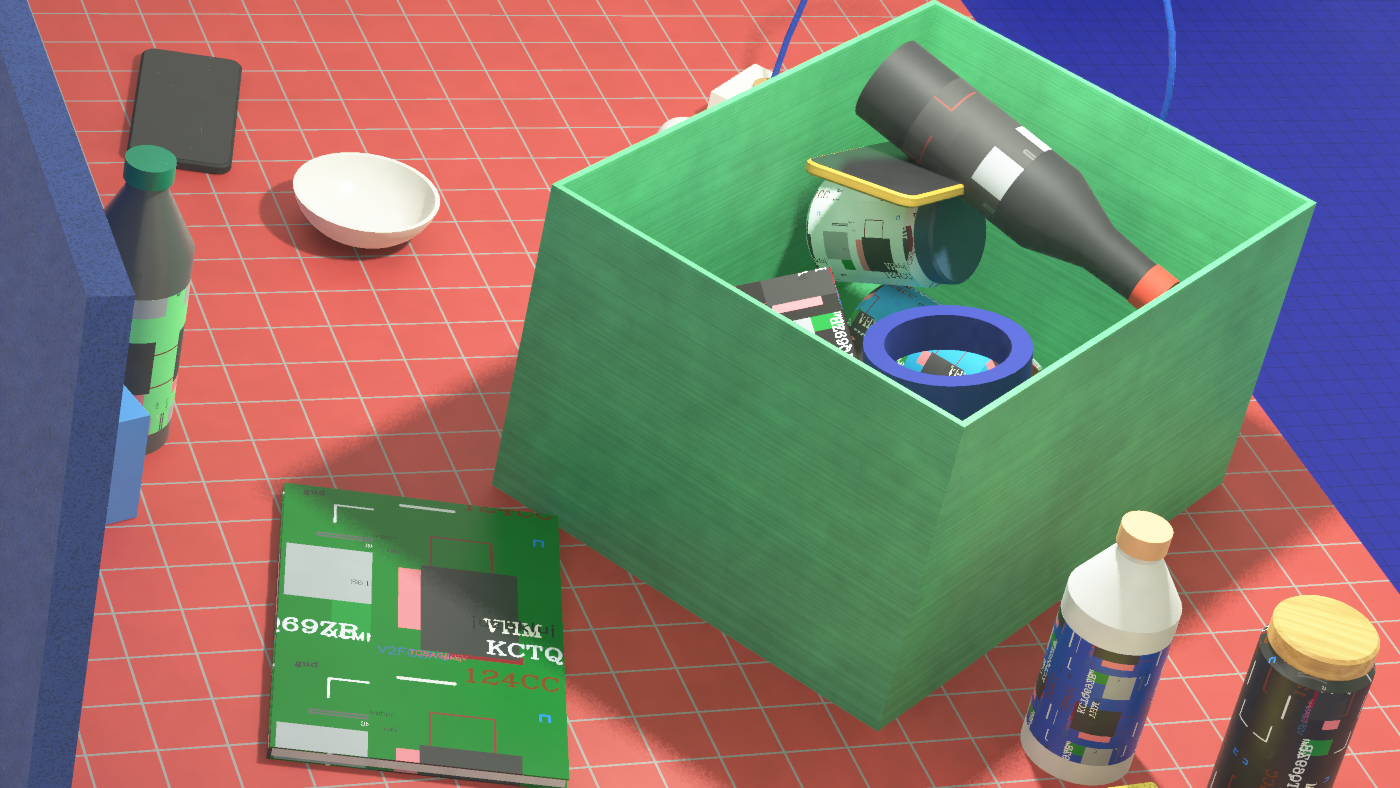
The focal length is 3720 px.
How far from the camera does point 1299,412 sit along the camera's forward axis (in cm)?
425.9

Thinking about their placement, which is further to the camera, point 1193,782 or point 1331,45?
point 1331,45

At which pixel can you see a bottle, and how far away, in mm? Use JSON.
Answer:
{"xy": [1003, 170], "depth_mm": 2327}

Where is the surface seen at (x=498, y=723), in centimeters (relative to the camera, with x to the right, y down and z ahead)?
(-11.3, 18.6, 209.7)

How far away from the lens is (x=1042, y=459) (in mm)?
2171

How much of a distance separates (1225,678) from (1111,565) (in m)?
0.207

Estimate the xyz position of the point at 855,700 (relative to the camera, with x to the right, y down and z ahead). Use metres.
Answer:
(0.091, 0.179, 2.174)

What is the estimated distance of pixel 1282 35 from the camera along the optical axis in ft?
16.535

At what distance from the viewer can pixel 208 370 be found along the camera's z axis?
92.16 inches

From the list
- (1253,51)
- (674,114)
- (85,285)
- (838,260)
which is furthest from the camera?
(1253,51)

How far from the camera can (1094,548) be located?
2320 mm

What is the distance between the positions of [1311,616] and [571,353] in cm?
46.2

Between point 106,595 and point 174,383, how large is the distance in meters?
0.165

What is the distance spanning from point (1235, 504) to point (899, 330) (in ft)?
1.077

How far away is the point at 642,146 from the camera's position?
2.234 meters

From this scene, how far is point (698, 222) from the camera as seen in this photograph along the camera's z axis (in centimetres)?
234.1

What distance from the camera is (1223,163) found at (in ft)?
7.760

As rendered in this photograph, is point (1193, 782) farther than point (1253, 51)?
No
